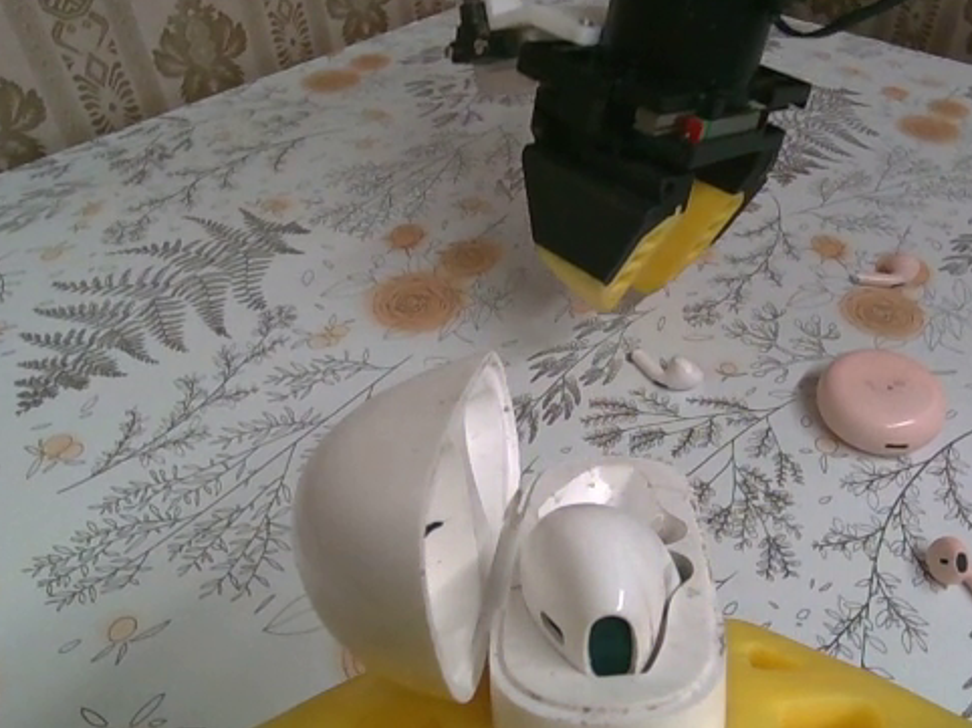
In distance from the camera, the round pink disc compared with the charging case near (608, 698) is farther.
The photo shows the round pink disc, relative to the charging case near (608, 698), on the right.
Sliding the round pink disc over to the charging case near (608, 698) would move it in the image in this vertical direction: down.
